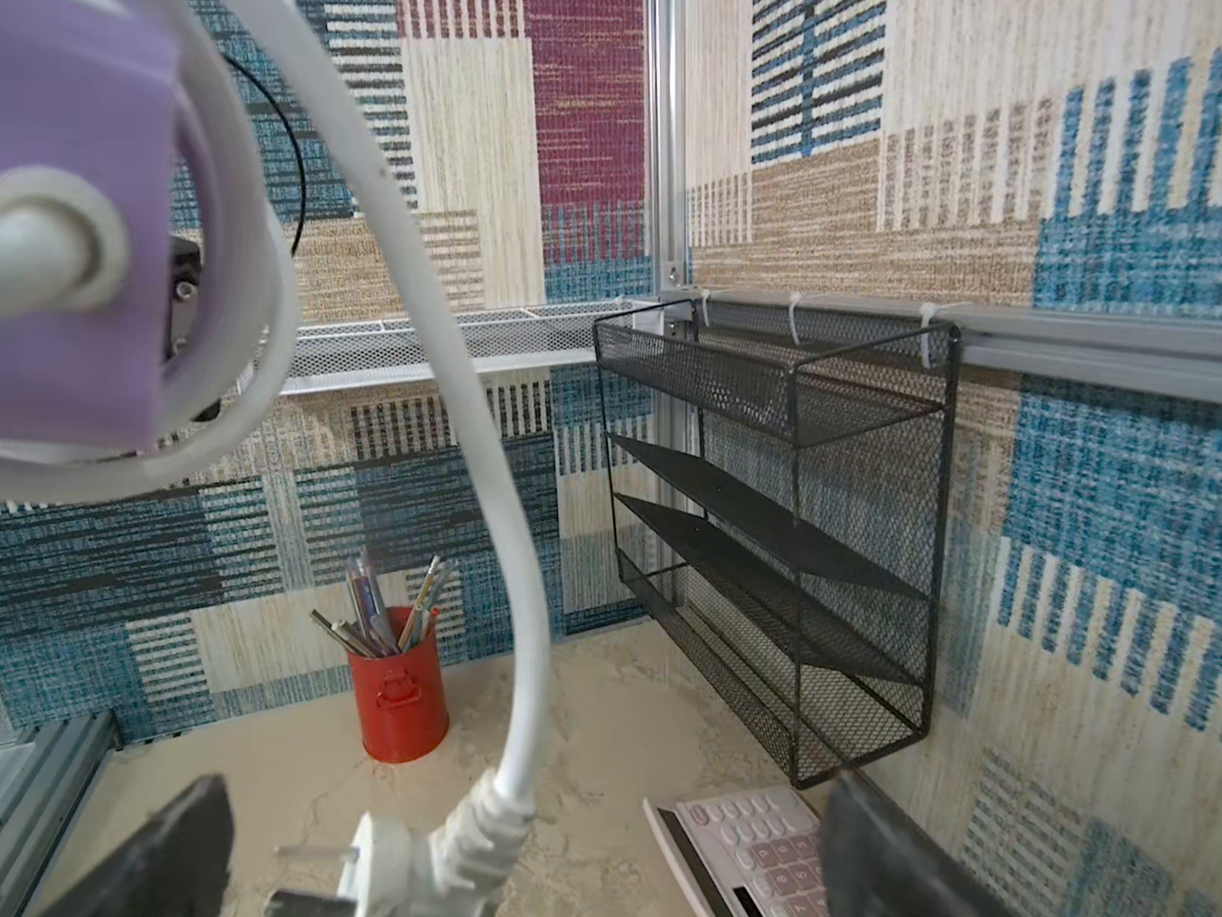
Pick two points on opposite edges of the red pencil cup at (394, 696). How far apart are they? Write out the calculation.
Real size ≈ 8.4 cm
Edge pixels: (357, 703), (442, 689)
Size in pixels = √((442 − 357)² + (703 − 689)²) = 86 px
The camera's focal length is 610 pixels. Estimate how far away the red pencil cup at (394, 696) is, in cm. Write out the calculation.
Depth = focal length × real size ÷ size in pixels = 610 × 8.4 ÷ 86 = 59.6 cm
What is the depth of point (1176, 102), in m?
0.288
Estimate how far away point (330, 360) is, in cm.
64.6
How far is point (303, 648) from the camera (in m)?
0.777
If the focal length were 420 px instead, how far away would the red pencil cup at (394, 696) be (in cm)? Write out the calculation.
Depth = focal length × real size ÷ size in pixels = 420 × 8.4 ÷ 86 = 41.0 cm
